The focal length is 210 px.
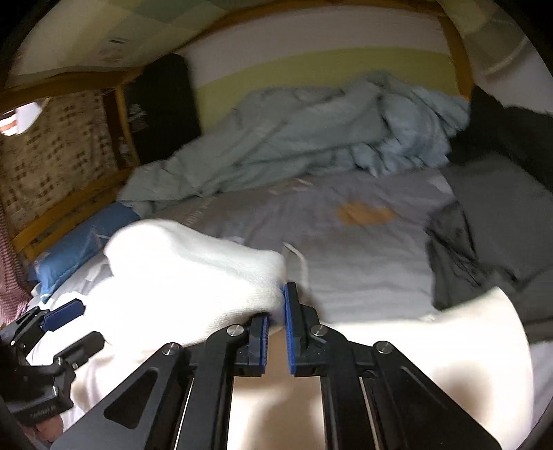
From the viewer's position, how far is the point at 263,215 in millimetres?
536

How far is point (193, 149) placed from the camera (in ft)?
2.61

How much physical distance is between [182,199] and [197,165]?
0.523 feet

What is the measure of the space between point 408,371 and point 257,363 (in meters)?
0.05

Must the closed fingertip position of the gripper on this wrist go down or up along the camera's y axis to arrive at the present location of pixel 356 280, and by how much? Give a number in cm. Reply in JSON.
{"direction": "down", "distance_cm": 2.6}

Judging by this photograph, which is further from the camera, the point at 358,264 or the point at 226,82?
the point at 226,82

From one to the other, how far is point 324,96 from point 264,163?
333mm

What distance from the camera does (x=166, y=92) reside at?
33.59 inches

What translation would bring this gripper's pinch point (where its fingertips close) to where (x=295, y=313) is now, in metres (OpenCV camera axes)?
(0.007, -0.002, -0.041)

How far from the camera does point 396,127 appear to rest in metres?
0.59

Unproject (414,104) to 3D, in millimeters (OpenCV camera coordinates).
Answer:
(474, -442, 514)

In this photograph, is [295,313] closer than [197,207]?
Yes

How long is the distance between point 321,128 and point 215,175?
0.42 meters

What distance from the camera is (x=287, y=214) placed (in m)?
0.51

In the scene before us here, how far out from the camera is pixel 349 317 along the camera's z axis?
22.0 centimetres

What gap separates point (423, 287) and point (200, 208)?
26.64 inches

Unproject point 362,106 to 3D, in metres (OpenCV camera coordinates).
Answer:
(0.274, -0.408, 0.552)

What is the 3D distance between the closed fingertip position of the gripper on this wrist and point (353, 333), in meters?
0.08

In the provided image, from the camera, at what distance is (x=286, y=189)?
0.66m

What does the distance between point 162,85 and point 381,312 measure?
132.2 cm

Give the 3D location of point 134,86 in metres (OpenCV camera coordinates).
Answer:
(-0.860, -0.886, 0.831)

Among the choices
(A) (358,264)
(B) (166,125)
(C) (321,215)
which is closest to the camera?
(A) (358,264)

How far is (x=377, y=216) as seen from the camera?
0.40 metres

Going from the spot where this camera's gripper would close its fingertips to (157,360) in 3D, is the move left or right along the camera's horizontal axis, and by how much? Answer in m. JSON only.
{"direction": "left", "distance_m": 0.042}

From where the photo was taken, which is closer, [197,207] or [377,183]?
[377,183]

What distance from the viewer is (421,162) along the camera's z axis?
1.961 feet

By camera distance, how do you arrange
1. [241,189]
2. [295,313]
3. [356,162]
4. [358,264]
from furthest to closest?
[241,189]
[356,162]
[358,264]
[295,313]
